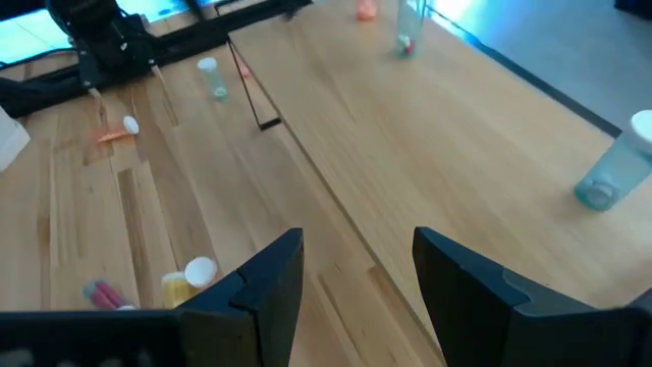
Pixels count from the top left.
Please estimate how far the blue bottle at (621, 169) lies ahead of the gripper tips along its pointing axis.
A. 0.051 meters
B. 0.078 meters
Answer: B
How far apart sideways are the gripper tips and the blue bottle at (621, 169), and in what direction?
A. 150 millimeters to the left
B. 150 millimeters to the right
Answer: B
